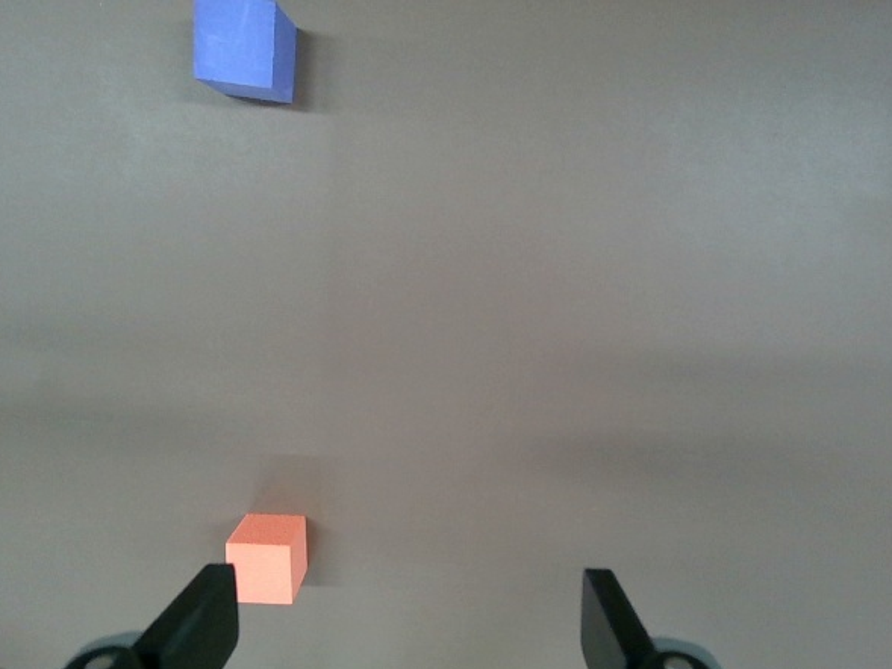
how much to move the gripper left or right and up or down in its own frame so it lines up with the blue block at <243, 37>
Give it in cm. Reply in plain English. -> To center the blue block at <243, 37> on the tool axis, the gripper moves 14.4 centimeters left and 27.2 centimeters up.
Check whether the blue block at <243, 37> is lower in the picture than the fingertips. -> No.
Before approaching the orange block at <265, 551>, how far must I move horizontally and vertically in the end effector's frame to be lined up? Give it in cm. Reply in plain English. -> To line the gripper up with the orange block at <265, 551> in its own frame, it should move 16.1 centimeters left and 15.7 centimeters down.
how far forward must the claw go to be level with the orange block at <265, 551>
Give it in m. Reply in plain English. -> The orange block at <265, 551> lies ahead of the gripper tips, along the gripper axis, by 0.366 meters.
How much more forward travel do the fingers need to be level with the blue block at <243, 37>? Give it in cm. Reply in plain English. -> Depth-wise, along the approach, the blue block at <243, 37> lies in front of the fingers by 30.6 centimeters.
